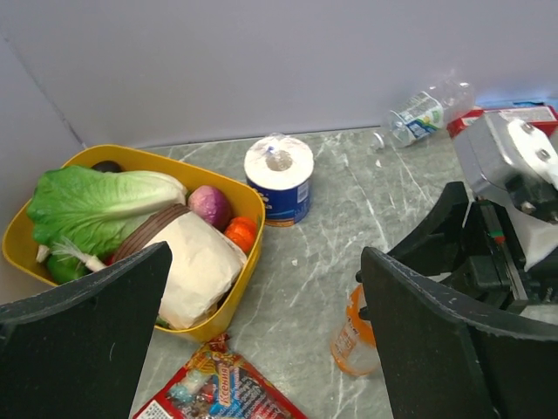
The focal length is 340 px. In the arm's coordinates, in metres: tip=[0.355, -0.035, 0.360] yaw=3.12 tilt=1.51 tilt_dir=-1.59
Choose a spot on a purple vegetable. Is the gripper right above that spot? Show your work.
Purple vegetable: at (207, 201)
Spot straight below the gripper: (279, 387)
Error right in the picture ~ -0.096 m
Error up in the picture ~ 0.203 m
Picture right, in the arm's axes = (cos(yaw), sin(yaw)) = (cos(3.12), sin(3.12)) = (-1.000, 0.022)
Picture up, in the arm's axes = (-sin(yaw), cos(yaw)) = (-0.022, -1.000)
Move = error right * picture right + error up * picture up = -0.096 * (-1.000, 0.022) + 0.203 * (-0.022, -1.000) = (0.092, -0.205) m
New position = tip + move = (0.355, -0.035) + (0.092, -0.205) = (0.447, -0.240) m
Length of the move = sqrt(0.092**2 + (-0.205)**2) = 0.225 m
Lined up (within 0.02 m)? 0.225 >= 0.02, so no
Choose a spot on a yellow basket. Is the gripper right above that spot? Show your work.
Yellow basket: at (20, 246)
Spot straight below the gripper: (279, 387)
Error right in the picture ~ -0.335 m
Error up in the picture ~ 0.141 m
Picture right, in the arm's axes = (cos(yaw), sin(yaw)) = (cos(3.12), sin(3.12)) = (-1.000, 0.022)
Picture up, in the arm's axes = (-sin(yaw), cos(yaw)) = (-0.022, -1.000)
Move = error right * picture right + error up * picture up = -0.335 * (-1.000, 0.022) + 0.141 * (-0.022, -1.000) = (0.332, -0.148) m
New position = tip + move = (0.355, -0.035) + (0.332, -0.148) = (0.687, -0.183) m
Length of the move = sqrt(0.332**2 + (-0.148)**2) = 0.363 m
Lined up (within 0.02 m)? 0.363 >= 0.02, so no
